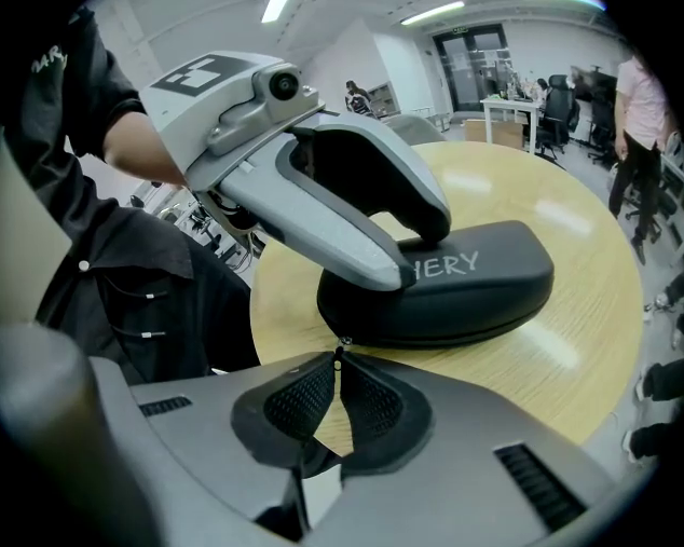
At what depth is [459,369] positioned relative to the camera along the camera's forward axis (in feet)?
0.297

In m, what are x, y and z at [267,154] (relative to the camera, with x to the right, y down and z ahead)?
(-0.061, -0.098, 0.108)

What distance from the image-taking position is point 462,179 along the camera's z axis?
0.669 ft

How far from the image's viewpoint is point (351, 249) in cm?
10.5

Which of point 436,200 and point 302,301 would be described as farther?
point 302,301

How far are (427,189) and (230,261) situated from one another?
348.5 cm

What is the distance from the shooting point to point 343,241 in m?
0.105

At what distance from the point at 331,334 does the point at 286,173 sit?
143 millimetres

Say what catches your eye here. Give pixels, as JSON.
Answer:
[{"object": "case", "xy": [472, 284]}]

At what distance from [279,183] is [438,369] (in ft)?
0.582

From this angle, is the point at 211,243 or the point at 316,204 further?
the point at 211,243

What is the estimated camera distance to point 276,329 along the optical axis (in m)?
0.178

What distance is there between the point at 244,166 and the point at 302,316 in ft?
0.510

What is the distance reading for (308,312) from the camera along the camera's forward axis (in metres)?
0.173

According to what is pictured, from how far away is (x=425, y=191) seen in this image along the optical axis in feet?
0.381

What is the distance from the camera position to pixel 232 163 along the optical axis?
104 mm

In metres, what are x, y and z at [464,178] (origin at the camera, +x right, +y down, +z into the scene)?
(0.198, -0.152, 0.203)
